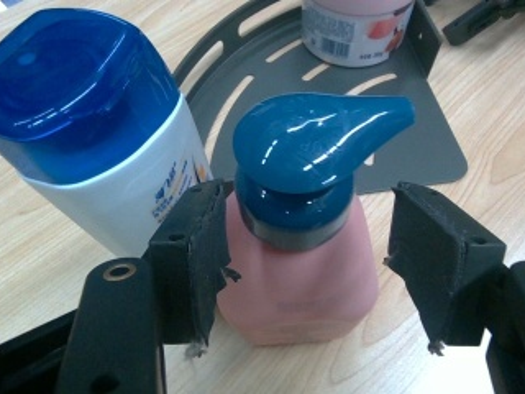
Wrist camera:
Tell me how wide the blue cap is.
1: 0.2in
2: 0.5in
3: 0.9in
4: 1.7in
4
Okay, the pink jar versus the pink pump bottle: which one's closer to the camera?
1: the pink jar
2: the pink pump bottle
2
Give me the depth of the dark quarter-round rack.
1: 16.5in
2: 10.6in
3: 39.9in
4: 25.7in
2
